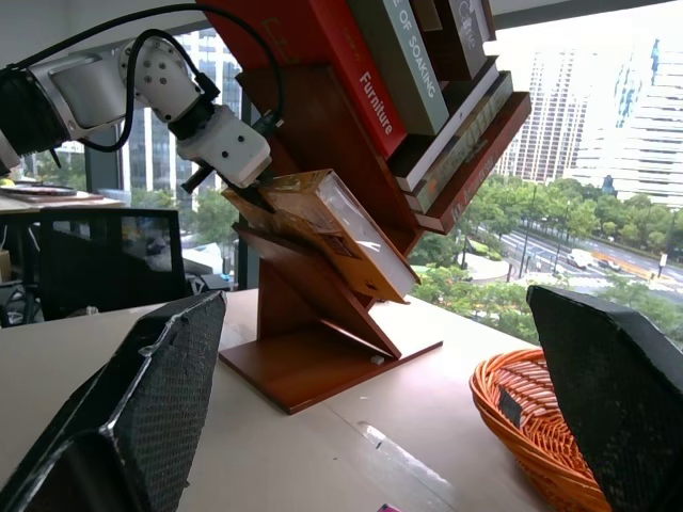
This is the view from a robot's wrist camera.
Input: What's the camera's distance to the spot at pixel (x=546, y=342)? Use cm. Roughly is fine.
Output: About 9 cm.
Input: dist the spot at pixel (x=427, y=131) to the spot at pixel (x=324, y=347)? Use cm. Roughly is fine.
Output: About 30 cm.
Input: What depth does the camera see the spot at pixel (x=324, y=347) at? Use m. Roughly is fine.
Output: About 0.56 m.
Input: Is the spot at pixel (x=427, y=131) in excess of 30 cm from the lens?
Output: Yes.
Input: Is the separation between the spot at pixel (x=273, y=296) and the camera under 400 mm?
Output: No.
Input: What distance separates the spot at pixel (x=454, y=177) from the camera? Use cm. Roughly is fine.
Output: About 47 cm.
